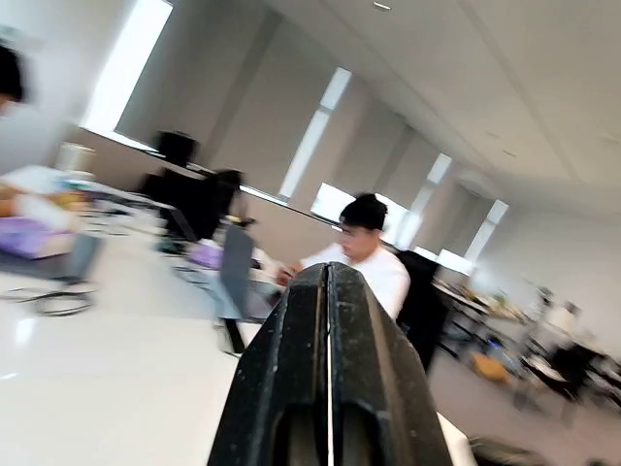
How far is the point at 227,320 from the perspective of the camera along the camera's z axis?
814 millimetres

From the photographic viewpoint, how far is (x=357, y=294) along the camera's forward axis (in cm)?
7.4

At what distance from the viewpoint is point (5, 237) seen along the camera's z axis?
650 mm

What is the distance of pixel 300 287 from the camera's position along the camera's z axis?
0.252 ft

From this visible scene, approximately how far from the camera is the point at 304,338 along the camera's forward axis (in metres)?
0.06

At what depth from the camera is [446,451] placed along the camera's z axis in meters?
0.05

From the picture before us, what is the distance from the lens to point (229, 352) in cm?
68.0

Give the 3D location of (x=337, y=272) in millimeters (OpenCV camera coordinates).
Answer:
(5, 6, 84)

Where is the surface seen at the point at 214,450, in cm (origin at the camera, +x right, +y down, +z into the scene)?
(-1.8, 3.4, 5.1)

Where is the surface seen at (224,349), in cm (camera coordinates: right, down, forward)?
(-22.1, 22.4, 68.5)

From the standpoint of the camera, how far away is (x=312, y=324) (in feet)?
0.21

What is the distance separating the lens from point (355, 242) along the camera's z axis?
1.09 metres
